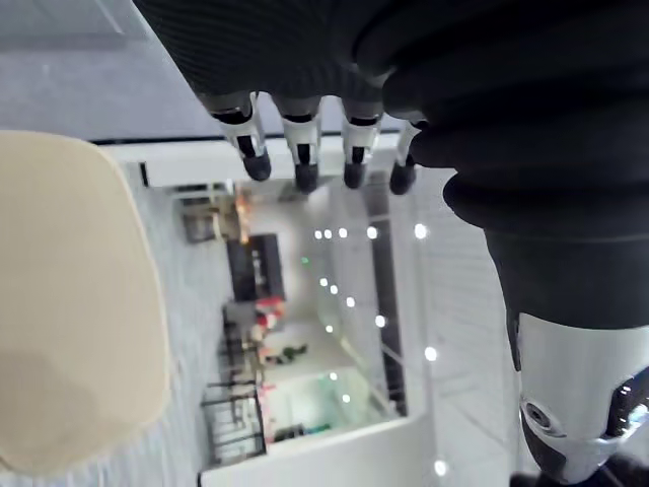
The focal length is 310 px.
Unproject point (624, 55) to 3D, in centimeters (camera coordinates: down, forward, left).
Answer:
(-2.4, 3.7, -3.6)

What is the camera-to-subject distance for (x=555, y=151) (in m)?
0.045

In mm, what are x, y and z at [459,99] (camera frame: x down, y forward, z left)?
(-26, 52, -22)

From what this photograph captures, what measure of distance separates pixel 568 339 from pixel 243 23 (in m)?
0.092

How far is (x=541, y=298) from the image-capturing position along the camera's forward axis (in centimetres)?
6.0

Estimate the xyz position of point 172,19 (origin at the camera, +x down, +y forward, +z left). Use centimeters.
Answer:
(-5.0, 6.7, 3.5)

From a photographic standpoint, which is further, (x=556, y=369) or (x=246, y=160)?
(x=246, y=160)

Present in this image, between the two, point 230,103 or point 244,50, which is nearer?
point 244,50

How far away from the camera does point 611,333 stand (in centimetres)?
5.5

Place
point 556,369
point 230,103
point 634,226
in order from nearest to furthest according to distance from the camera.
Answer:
point 634,226
point 556,369
point 230,103

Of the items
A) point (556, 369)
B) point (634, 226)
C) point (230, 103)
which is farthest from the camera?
point (230, 103)

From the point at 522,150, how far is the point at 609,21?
0.056 feet

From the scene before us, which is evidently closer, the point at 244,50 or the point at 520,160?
the point at 520,160

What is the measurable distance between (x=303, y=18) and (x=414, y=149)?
35 mm

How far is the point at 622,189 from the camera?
0.044 metres

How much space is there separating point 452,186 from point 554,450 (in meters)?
0.085

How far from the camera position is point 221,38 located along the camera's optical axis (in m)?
0.067

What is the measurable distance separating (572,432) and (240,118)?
138mm

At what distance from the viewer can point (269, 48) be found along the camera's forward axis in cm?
6.8

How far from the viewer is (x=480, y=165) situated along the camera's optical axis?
0.180 ft

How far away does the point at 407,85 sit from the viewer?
5.7 centimetres

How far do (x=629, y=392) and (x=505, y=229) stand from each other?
0.045m

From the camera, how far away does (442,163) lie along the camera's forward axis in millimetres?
63
